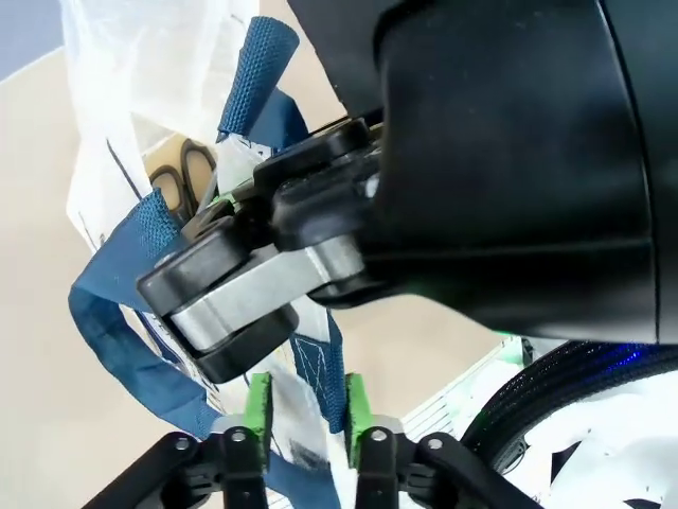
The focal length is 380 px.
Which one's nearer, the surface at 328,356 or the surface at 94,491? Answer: the surface at 328,356
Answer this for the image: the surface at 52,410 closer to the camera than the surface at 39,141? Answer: no
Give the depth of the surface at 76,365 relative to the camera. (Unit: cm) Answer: 34.1 cm
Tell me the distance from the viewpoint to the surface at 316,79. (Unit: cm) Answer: 35.4 cm
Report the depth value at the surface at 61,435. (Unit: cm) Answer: 35.1 cm
